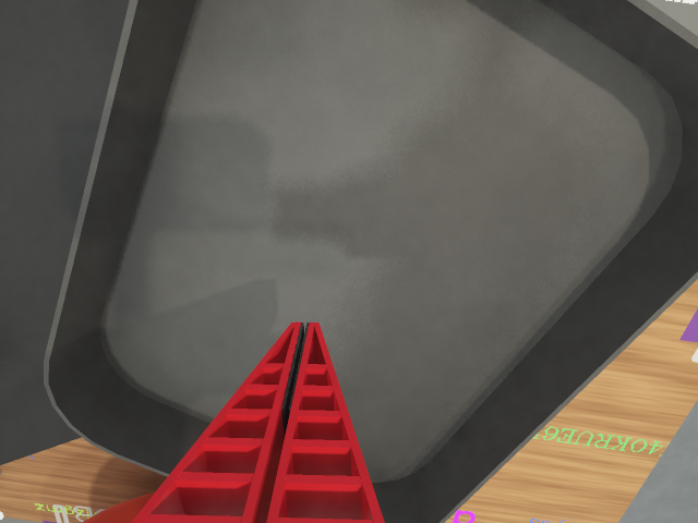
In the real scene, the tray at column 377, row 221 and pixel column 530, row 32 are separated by 9.3 cm, point to point.
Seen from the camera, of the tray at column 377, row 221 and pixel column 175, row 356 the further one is pixel column 175, row 356.
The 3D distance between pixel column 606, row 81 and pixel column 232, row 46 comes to 14.6 cm.
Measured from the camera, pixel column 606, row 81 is 15.3 cm away.
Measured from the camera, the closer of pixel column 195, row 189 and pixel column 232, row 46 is pixel column 232, row 46.
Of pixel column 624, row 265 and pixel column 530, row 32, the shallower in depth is pixel column 530, row 32.
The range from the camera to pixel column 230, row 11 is 15.1 cm.
